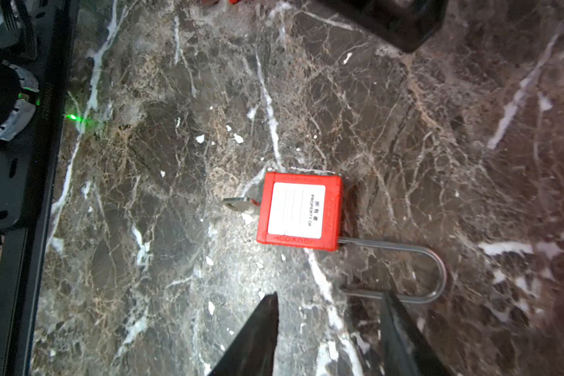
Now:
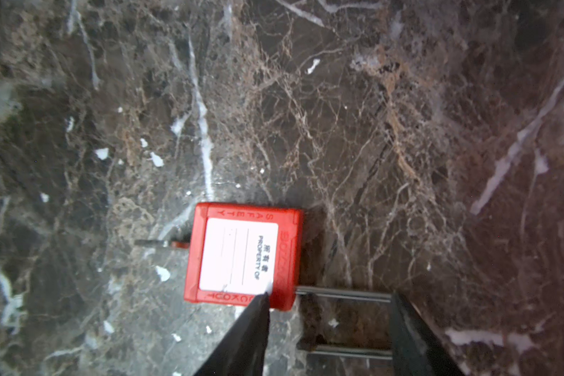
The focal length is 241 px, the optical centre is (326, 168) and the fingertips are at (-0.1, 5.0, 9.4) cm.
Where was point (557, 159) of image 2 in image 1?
[559, 97]
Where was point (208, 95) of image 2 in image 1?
[272, 89]
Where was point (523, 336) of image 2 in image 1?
[551, 244]
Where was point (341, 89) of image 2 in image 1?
[370, 71]
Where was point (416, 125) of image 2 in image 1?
[433, 88]
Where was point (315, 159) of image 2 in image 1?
[355, 123]
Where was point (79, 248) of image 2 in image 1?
[187, 205]
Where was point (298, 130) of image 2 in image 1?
[340, 104]
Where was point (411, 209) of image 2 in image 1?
[437, 151]
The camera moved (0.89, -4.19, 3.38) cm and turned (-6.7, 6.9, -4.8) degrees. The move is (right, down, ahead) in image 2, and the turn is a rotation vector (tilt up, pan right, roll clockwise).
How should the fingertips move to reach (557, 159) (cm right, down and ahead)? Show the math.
In image 1: (559, 97)
Lens distortion: small
With the camera's turn undone = (559, 97) rotated by (6.7, -6.9, 4.8) degrees = (521, 92)
Shift in y = 92 − 159 = -67 px
Pixels from centre = 92 − 168 = -76 px
Depth = (focal length × move down − pixels from centre × move ahead) ÷ shift = (241 × (-4.19) − (-76) × 3.38) ÷ (-67) = (-1009.79 − (-256.88)) ÷ (-67) = -752.91 ÷ (-67) = 11.2 cm
Right of the camera = (x − centre x) × depth ÷ focal length = (557 − 326) × 11.2 ÷ 241 = 10.7 cm
Down from the camera = (y − centre y) × depth ÷ focal length = (159 − 168) × 11.2 ÷ 241 = -0.4 cm
Offset = (right, down, depth) − fingertips = (10.7, -0.4, 11.2) − (-0.1, 5.0, 9.4) = (10.8, -5.4, 1.8) cm
Would the fingertips close on that exact spot? no
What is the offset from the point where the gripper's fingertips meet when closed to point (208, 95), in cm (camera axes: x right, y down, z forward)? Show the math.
In image 1: (272, 89)
Lens distortion: small
With the camera's turn undone = (272, 89) rotated by (6.7, -6.9, 4.8) degrees = (246, 47)
Shift in y = 47 − 95 = -48 px
Pixels from centre = 47 − 168 = -121 px
Depth = (focal length × move down − pixels from centre × move ahead) ÷ shift = (241 × (-4.19) − (-121) × 3.38) ÷ (-48) = (-1009.79 − (-408.98)) ÷ (-48) = -600.81 ÷ (-48) = 12.5 cm
Right of the camera ≈ -6.2 cm
Down from the camera ≈ -3.6 cm
Offset = (right, down, depth) − fingertips = (-6.2, -3.6, 12.5) − (-0.1, 5.0, 9.4) = (-6.1, -8.6, 3.1) cm
Would the fingertips close on that exact spot? no
